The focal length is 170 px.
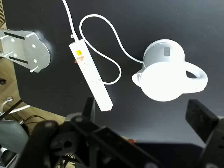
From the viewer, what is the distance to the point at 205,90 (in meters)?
0.639

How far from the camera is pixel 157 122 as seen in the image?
776mm

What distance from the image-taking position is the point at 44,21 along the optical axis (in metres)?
0.655

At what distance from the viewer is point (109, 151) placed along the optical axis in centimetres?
8.1

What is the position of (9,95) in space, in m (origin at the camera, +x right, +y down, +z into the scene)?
(-1.299, 0.150, 2.157)

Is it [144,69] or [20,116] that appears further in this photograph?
[20,116]

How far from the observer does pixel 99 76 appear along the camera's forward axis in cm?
72.0

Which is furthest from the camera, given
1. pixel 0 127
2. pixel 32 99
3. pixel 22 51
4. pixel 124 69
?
pixel 0 127

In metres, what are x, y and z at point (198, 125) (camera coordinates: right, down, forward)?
(0.071, 0.034, 0.141)

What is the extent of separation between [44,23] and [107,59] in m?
0.281

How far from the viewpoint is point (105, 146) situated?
8.3 cm

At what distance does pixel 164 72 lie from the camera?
1.473 ft

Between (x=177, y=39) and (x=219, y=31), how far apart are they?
0.117 metres

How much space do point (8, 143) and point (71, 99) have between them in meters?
1.545

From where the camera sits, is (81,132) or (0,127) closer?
(81,132)

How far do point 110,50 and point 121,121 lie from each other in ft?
1.195

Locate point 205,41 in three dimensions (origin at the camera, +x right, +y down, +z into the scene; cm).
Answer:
(29.8, -13.6, 55.1)

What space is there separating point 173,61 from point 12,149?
2145 mm

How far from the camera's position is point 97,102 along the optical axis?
758 mm

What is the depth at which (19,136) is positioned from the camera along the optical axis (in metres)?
1.769

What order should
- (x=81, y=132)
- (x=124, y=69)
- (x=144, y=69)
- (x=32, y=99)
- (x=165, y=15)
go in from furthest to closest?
(x=32, y=99), (x=124, y=69), (x=165, y=15), (x=144, y=69), (x=81, y=132)

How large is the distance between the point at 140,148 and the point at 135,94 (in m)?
0.653
